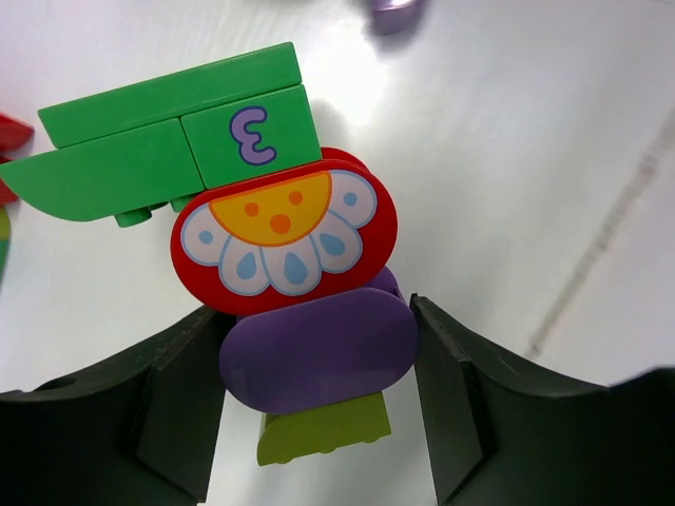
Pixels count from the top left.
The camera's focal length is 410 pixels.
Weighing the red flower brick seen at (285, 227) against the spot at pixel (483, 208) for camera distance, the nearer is the red flower brick seen at (285, 227).
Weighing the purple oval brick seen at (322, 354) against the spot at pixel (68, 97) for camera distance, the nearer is the purple oval brick seen at (322, 354).
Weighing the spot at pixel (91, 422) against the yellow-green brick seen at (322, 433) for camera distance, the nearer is the spot at pixel (91, 422).
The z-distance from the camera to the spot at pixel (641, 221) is 18.3 cm.
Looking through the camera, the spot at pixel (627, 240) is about 18.5 cm away.
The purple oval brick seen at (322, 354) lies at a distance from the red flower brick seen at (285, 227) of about 3.8 cm.
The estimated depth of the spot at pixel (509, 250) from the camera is 19.3 cm.
